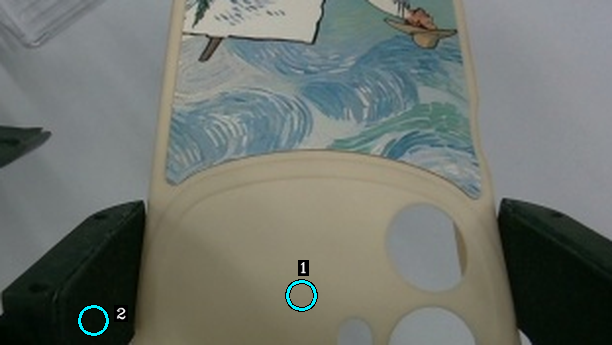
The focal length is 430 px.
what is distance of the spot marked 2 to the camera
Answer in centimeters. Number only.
6.4
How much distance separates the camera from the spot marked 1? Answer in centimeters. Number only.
7.6
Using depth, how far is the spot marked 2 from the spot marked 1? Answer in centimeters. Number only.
3.5
